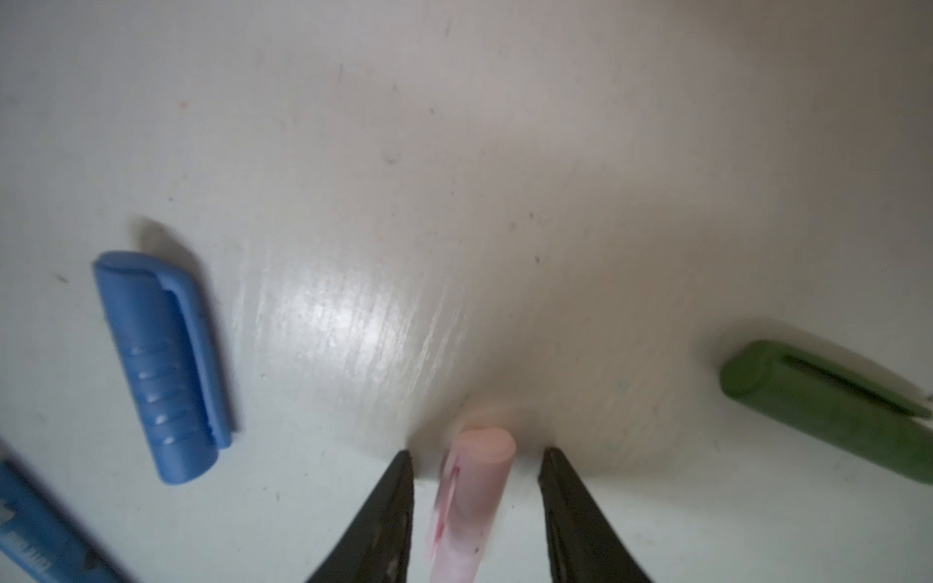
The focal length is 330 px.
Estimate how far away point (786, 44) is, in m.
0.06
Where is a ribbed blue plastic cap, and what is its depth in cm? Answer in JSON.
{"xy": [162, 368], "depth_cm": 7.8}
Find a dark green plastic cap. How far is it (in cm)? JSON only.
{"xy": [818, 403], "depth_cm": 7.6}
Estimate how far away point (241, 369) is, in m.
0.09
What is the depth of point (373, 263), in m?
0.08
